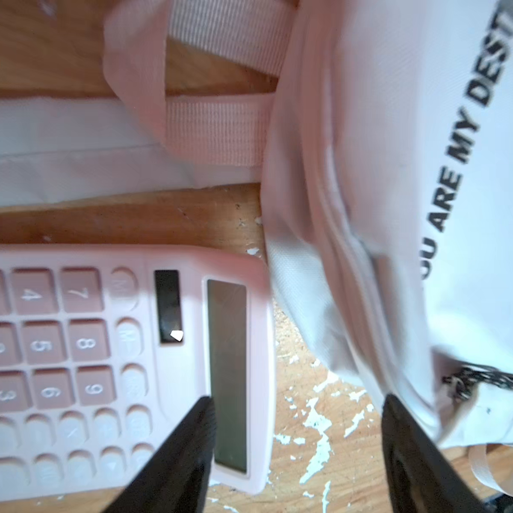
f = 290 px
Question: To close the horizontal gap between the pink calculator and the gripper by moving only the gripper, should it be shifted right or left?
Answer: Left.

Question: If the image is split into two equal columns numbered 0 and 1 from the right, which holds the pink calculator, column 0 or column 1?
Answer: Column 1.

